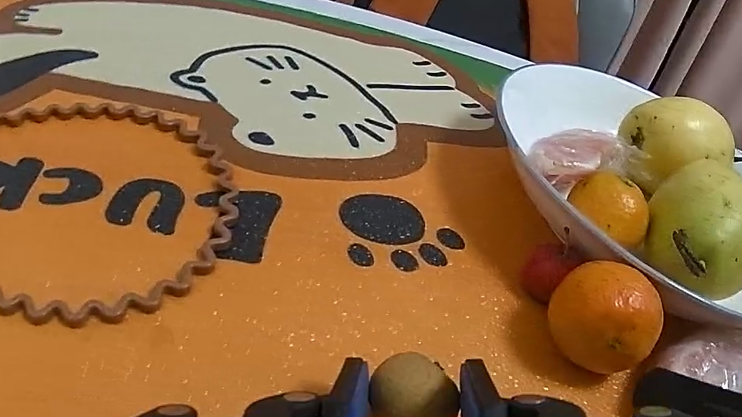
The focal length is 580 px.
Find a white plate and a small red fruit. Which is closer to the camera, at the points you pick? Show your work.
White plate: at (545, 99), depth ≈ 31.3 cm
Small red fruit: at (548, 263), depth ≈ 22.7 cm
Comparison: 22.7 < 31.3
Closer to the camera: small red fruit
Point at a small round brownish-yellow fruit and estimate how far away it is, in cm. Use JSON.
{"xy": [415, 403], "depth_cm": 14.1}
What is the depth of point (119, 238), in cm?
18.9
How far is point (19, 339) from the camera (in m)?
0.147
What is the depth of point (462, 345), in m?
0.204
